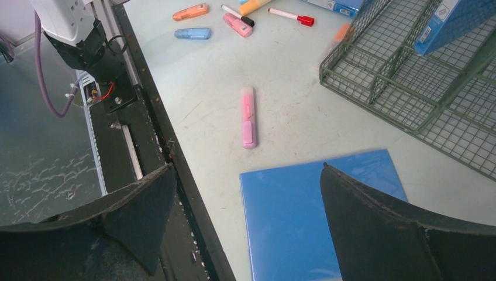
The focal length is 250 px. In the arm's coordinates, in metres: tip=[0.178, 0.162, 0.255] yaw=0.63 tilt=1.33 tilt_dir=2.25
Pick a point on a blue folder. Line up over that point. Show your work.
Blue folder: at (292, 248)
Spot straight below the gripper: (281, 220)
Offset right in the image ≈ 0.012 m
Offset up in the image ≈ -0.037 m
Image right, in the arm's axes = (cos(yaw), sin(yaw)) = (cos(0.63), sin(0.63)) = (0.808, 0.589)
Image up, in the arm's axes = (-sin(yaw), cos(yaw)) = (-0.589, 0.808)
Move = offset right * image right + offset up * image up = 0.012 * (0.808, 0.589) + (-0.037) * (-0.589, 0.808) = (0.031, -0.023) m
New position = tip + move = (0.178, 0.162) + (0.031, -0.023) = (0.209, 0.139) m
Distance to move = sqrt(0.031^2 + (-0.023)^2) = 0.039 m
Lined up already (within 0.02 m)? 0.039 >= 0.02, so no
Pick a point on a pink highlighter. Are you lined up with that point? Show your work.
Pink highlighter: at (248, 125)
Spot straight below the gripper: (281, 220)
Offset right in the image ≈ -0.046 m
Offset up in the image ≈ 0.155 m
Image right, in the arm's axes = (cos(yaw), sin(yaw)) = (cos(0.63), sin(0.63)) = (0.808, 0.589)
Image up, in the arm's axes = (-sin(yaw), cos(yaw)) = (-0.589, 0.808)
Move = offset right * image right + offset up * image up = -0.046 * (0.808, 0.589) + 0.155 * (-0.589, 0.808) = (-0.128, 0.098) m
New position = tip + move = (0.178, 0.162) + (-0.128, 0.098) = (0.050, 0.260) m
Distance to move = sqrt((-0.128)^2 + 0.098^2) = 0.161 m
Lined up (within 0.02 m)? 0.161 >= 0.02, so no
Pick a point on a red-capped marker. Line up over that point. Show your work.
Red-capped marker: at (307, 20)
Spot straight below the gripper: (281, 220)
Offset right in the image ≈ 0.074 m
Offset up in the image ≈ 0.378 m
Image right, in the arm's axes = (cos(yaw), sin(yaw)) = (cos(0.63), sin(0.63)) = (0.808, 0.589)
Image up, in the arm's axes = (-sin(yaw), cos(yaw)) = (-0.589, 0.808)
Move = offset right * image right + offset up * image up = 0.074 * (0.808, 0.589) + 0.378 * (-0.589, 0.808) = (-0.163, 0.349) m
New position = tip + move = (0.178, 0.162) + (-0.163, 0.349) = (0.015, 0.511) m
Distance to move = sqrt((-0.163)^2 + 0.349^2) = 0.385 m
Lined up already (within 0.02 m)? 0.385 >= 0.02, so no
